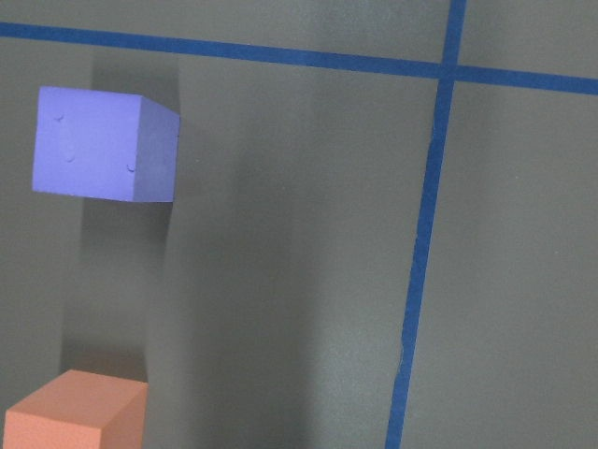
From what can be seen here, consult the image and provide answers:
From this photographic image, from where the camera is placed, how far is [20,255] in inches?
12.36

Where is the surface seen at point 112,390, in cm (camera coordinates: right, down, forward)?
(-12.8, 11.5, 29.4)

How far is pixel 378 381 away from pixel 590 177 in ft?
0.63

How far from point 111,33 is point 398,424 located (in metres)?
0.34

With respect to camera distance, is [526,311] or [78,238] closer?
[526,311]

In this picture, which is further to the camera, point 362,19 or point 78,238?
point 78,238

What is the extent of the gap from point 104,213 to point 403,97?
0.727ft

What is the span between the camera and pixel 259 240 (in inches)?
11.72

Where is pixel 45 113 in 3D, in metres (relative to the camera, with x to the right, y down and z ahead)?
(-0.144, -0.062, 0.244)

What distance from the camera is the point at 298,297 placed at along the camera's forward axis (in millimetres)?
298

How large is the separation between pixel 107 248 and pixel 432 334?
234 millimetres

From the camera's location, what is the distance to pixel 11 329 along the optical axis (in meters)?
0.32

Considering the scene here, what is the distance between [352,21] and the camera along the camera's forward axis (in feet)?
0.93

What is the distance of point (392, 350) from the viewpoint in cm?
29.5

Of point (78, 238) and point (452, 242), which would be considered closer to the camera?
point (452, 242)

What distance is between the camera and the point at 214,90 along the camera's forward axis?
0.966 feet

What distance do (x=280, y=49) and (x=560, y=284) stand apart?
0.24 metres

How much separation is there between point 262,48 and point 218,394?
242mm

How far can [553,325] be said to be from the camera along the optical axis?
0.933ft

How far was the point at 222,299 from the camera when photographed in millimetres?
302

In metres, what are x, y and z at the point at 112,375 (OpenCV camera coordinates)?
(-0.136, 0.111, 0.313)
